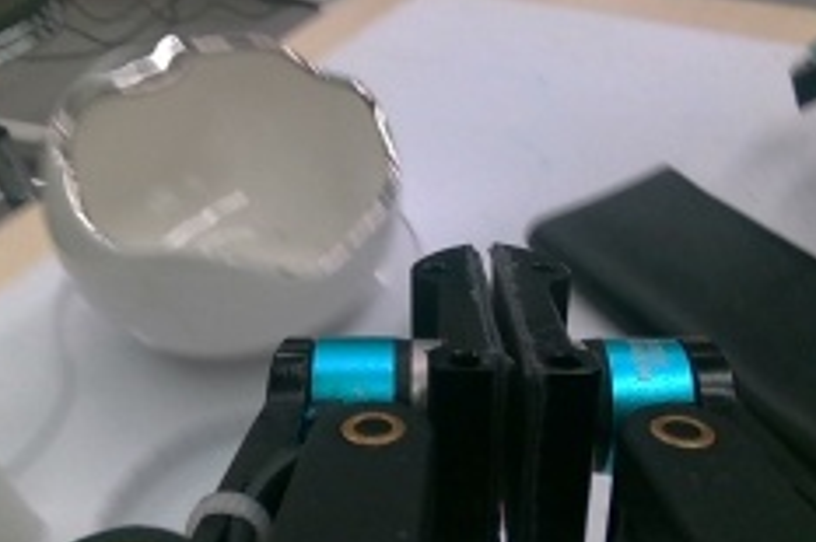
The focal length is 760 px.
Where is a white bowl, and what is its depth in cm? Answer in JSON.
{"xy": [218, 148], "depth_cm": 33.2}
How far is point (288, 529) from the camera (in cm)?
6.1
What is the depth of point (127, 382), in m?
0.31
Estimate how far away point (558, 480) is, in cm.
8.5
